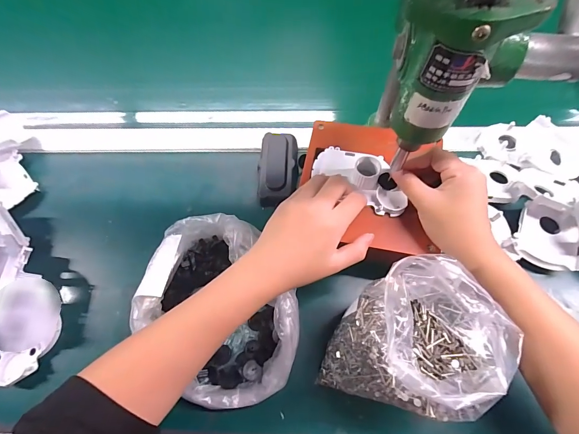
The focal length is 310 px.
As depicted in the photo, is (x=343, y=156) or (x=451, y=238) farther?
(x=343, y=156)

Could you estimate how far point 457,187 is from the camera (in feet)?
0.913

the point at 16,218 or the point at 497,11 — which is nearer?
the point at 497,11

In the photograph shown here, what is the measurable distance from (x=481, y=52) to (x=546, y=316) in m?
0.215

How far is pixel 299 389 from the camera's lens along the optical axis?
32.9cm

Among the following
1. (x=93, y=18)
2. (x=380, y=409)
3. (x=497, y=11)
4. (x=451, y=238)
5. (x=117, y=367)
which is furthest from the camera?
(x=93, y=18)

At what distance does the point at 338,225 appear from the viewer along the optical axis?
28.1 centimetres

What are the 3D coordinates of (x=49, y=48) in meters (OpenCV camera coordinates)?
(-0.613, -0.431, 0.805)

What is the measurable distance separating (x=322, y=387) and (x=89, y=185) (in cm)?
40.2

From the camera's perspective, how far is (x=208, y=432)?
312 millimetres

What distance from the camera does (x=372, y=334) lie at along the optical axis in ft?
0.841

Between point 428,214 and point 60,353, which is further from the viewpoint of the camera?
point 60,353

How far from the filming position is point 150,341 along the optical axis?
26.9cm

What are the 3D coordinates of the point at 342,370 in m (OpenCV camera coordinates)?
(0.050, 0.144, 0.295)

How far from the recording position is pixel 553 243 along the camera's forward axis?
0.361 m

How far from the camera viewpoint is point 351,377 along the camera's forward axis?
0.937 ft

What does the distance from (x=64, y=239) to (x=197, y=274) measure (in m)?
0.195

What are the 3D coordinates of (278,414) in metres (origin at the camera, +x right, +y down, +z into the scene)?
(-0.011, 0.200, 0.319)

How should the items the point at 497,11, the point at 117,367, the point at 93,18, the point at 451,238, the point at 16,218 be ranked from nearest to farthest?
the point at 497,11
the point at 117,367
the point at 451,238
the point at 16,218
the point at 93,18

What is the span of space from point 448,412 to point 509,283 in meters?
0.117

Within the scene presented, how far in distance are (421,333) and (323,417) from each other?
0.139m

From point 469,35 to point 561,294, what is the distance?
0.337 metres

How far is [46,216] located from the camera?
0.422 meters
